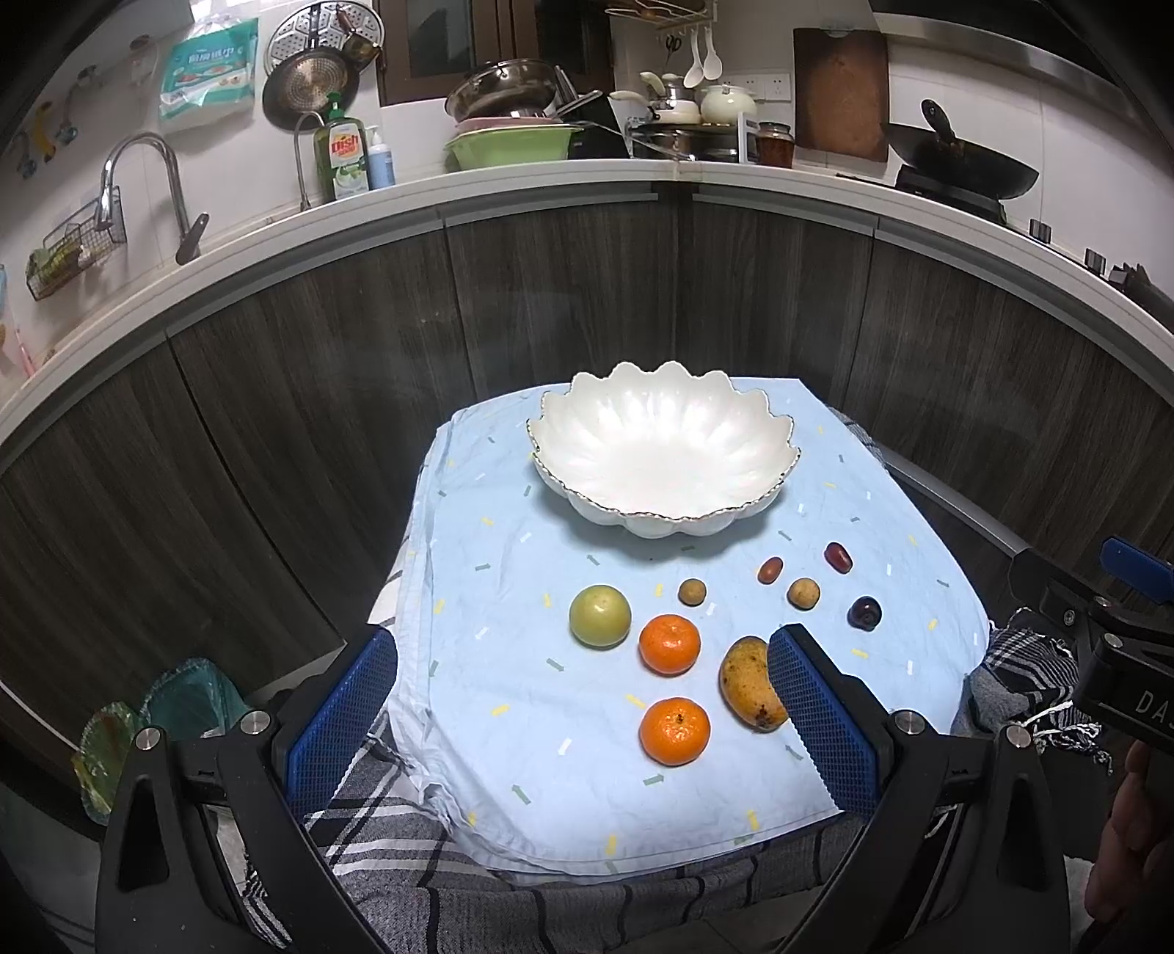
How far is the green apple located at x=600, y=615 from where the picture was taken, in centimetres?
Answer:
32
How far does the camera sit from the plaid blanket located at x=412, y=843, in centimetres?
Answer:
19
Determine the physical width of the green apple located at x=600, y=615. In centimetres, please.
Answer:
5
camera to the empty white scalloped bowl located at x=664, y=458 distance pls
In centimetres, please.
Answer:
51
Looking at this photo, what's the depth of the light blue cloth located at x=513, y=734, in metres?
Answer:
0.29
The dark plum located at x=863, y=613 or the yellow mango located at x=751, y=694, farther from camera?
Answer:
dark plum
